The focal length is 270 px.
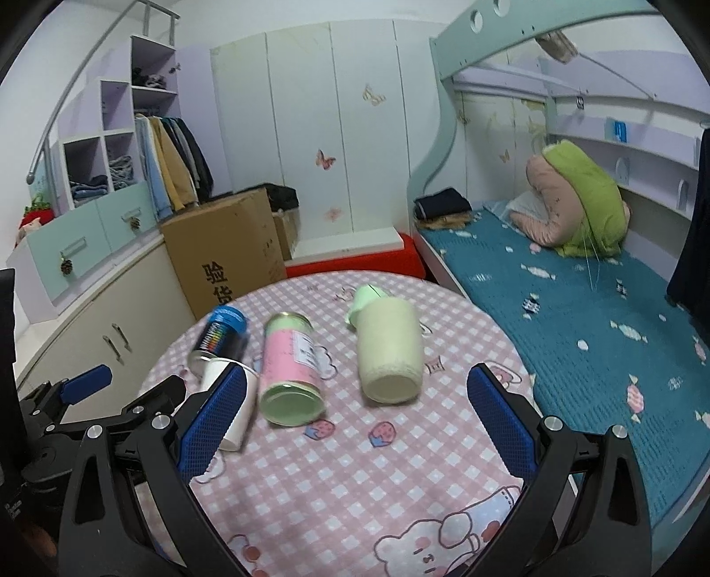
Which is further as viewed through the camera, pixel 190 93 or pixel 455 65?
pixel 190 93

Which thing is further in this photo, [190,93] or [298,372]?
[190,93]

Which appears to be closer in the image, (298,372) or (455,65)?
(298,372)

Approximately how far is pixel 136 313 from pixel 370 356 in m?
1.00

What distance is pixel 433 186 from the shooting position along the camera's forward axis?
163.1 centimetres

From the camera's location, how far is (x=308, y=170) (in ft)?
5.12

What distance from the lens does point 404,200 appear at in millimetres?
1684

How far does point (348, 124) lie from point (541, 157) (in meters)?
1.14

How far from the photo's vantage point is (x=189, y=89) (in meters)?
1.12

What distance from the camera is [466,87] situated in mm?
1278

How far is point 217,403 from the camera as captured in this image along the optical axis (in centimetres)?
8.4

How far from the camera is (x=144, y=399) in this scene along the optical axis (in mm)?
104

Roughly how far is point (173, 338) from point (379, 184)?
1.44m

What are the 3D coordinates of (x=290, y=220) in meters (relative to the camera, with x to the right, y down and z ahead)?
(-0.386, -0.410, 1.582)

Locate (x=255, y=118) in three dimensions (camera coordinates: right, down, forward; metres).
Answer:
(-0.605, -1.035, 1.361)

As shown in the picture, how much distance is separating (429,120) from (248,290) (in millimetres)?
1430

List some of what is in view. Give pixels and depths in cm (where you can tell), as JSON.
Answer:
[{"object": "bunk bed", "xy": [577, 275], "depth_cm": 90.2}, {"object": "white cup", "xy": [247, 407]}, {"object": "cream cup", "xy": [390, 355], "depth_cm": 25.6}]

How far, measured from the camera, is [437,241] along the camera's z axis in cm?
135.2
